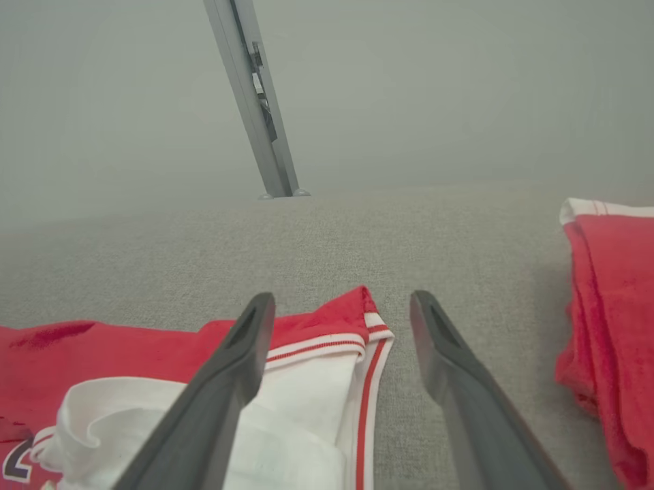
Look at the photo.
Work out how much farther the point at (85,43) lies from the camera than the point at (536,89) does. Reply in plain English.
The point at (85,43) sits 11.3 cm further back.

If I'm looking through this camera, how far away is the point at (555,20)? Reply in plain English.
That's 49.7 cm.

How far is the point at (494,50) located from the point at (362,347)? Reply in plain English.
I get 57.1 cm.

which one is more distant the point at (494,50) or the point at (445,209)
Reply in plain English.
Probably the point at (494,50).

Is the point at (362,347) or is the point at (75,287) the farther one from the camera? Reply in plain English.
It's the point at (75,287).

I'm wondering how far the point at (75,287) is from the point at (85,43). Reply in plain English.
About 57.7 cm apart.

